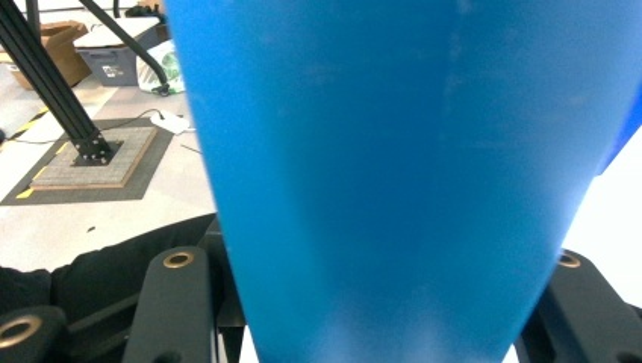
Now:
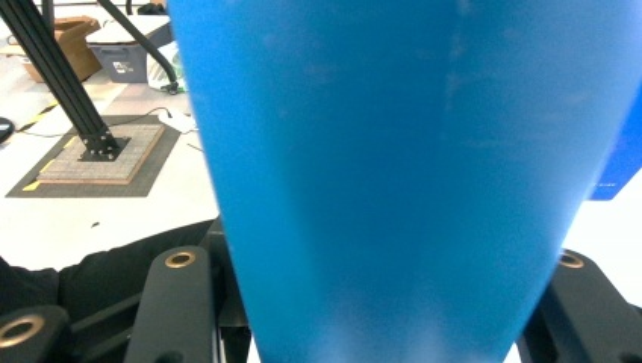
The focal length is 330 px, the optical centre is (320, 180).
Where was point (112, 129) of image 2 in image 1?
[104, 133]
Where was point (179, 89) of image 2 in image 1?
[170, 91]
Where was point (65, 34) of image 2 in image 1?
[52, 39]
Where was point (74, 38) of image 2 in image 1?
[62, 43]
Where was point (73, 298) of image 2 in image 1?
[66, 297]
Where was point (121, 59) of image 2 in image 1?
[111, 63]
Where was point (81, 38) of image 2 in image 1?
[68, 43]
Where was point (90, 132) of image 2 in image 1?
[81, 137]
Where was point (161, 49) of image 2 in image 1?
[150, 50]
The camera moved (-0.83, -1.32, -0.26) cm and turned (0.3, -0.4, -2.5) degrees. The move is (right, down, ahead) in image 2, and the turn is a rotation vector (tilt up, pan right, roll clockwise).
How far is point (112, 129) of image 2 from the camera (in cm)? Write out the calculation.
In image 1: (104, 133)
Lens distortion: small
Corrected for the turn = (104, 133) rotated by (-0.3, 0.4, 2.5) degrees = (110, 126)
Shift in y = 126 - 129 = -3 px, too small to triangulate
Depth ≈ 158.2 cm
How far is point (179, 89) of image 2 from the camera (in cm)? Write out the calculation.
In image 1: (170, 91)
Lens distortion: small
Corrected for the turn = (170, 91) rotated by (-0.3, 0.4, 2.5) degrees = (177, 87)
Shift in x = 177 - 179 = -2 px, too small to triangulate
Depth ≈ 181.6 cm
